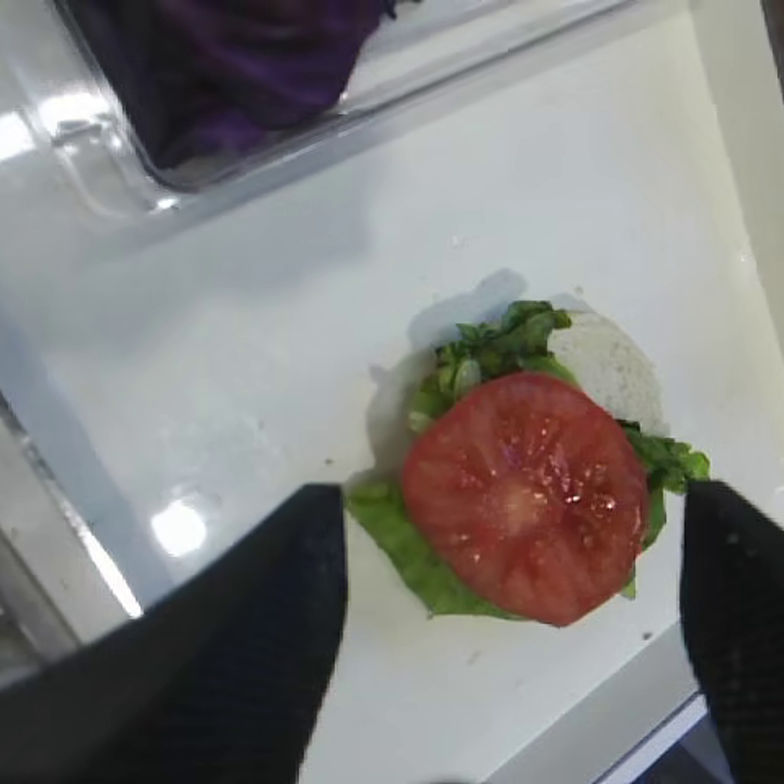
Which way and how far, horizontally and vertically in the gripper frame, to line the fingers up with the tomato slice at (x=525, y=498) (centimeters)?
right 0.4, then down 5.3

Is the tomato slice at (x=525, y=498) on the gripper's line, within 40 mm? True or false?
False.

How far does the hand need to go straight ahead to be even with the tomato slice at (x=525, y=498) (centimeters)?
9.7

